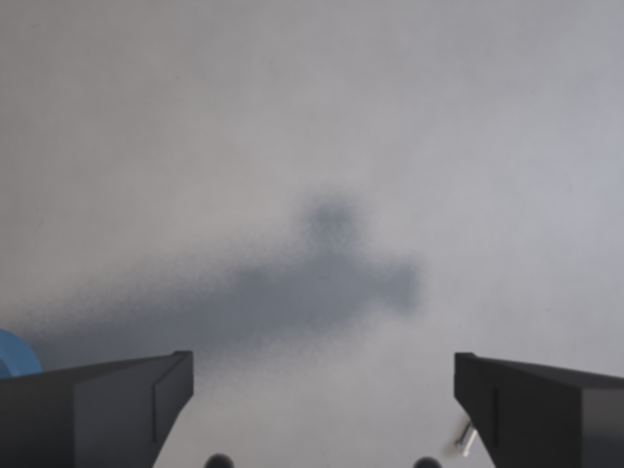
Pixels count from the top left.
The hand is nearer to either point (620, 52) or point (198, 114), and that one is point (198, 114).
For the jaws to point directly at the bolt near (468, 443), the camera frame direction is down.
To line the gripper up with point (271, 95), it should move 39 millimeters left and 155 millimeters up.
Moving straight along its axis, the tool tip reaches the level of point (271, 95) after 141 millimeters.
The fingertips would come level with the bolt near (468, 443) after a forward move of 138 millimeters.
